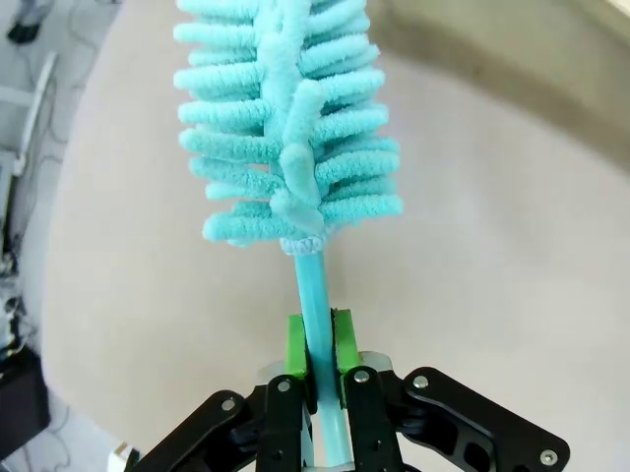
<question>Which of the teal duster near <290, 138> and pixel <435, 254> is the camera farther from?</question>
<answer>pixel <435, 254></answer>
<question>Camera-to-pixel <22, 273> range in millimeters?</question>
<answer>1179 millimeters</answer>
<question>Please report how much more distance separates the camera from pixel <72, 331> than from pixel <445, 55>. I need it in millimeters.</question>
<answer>59 millimeters</answer>
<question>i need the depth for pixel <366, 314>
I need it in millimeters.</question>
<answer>245 millimeters</answer>
